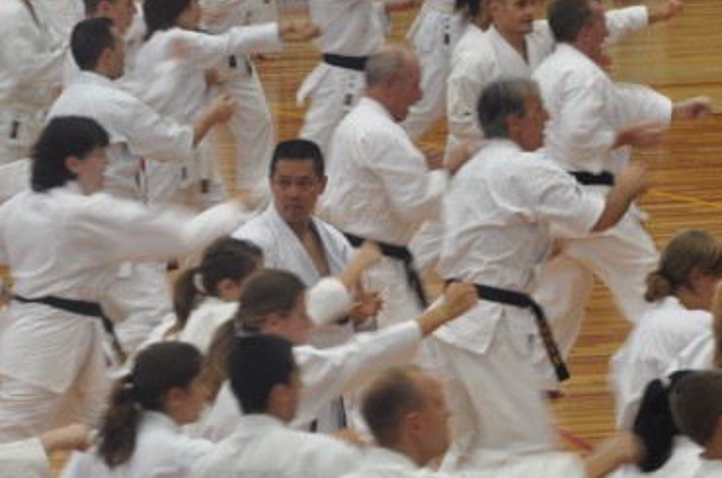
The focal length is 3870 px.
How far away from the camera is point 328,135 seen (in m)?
22.1

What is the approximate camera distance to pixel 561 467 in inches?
364

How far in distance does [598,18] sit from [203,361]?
261 inches

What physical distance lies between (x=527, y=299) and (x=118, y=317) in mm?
2536

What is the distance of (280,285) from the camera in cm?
1136

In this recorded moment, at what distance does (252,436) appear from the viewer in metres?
9.99

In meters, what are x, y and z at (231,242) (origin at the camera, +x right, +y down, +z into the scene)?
(-0.43, 0.01, 12.92)

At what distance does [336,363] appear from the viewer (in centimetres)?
1169

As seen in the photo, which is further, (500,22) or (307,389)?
(500,22)

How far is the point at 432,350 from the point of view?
15.9 m

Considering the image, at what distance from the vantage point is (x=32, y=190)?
1503cm

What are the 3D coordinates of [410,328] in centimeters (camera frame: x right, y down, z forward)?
(15, 27, 1174)

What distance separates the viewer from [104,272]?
1516 cm

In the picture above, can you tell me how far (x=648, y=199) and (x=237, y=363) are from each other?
51.4ft

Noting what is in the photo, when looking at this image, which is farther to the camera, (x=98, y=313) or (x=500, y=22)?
(x=500, y=22)

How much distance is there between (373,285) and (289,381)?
6.52 m

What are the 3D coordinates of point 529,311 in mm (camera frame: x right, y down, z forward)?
(677, 290, 15545)

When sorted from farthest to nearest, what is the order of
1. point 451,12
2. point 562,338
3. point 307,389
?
point 451,12 → point 562,338 → point 307,389

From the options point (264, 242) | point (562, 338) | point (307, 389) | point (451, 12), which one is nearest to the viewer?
point (307, 389)

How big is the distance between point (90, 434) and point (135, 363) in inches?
10.6

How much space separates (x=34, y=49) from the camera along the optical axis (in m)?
21.8

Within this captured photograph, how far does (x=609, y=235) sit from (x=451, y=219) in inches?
67.7
